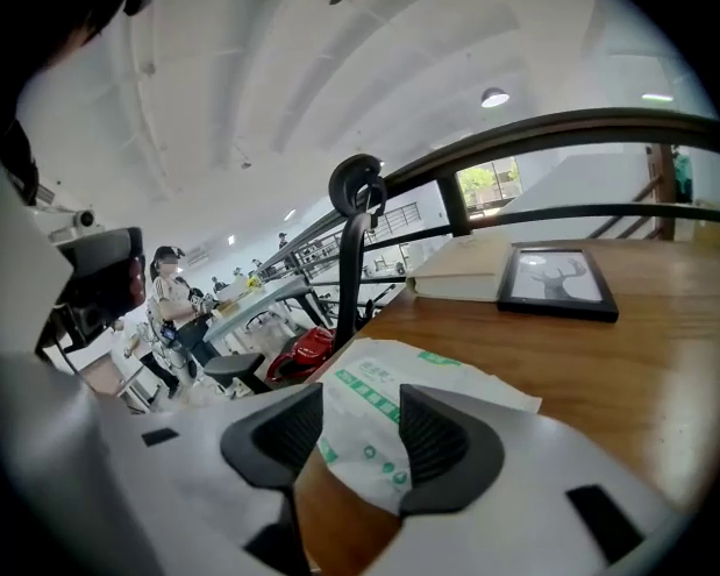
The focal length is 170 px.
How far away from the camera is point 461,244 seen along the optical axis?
0.34 meters

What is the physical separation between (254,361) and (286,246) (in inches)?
48.58

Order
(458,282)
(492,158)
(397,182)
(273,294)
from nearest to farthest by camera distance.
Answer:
(458,282) < (492,158) < (397,182) < (273,294)

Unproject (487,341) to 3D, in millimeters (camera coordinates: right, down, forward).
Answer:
(140, 58, 161)

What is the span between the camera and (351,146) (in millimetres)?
4418

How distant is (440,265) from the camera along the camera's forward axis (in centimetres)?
28.9

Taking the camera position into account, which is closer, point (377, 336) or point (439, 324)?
point (439, 324)

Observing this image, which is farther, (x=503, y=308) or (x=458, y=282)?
(x=458, y=282)

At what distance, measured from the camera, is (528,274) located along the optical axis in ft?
0.67

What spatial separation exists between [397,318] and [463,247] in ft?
0.68

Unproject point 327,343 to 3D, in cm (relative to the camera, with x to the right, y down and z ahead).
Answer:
(-14.0, 23.7, 72.1)

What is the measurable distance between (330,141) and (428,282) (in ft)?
17.84

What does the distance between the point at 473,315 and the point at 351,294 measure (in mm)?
245

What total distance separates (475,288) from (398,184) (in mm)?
466

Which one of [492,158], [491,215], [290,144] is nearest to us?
[492,158]

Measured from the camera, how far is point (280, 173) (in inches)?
161.16

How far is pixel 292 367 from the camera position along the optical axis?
735 mm

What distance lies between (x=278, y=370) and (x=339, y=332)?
532mm

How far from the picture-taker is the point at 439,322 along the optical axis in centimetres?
22.7

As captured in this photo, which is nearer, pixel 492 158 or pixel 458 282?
pixel 458 282

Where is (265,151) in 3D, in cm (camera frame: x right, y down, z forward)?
(-222.7, -320.3, 329.8)

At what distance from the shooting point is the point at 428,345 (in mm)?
200

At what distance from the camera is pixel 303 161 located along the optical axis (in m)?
4.20
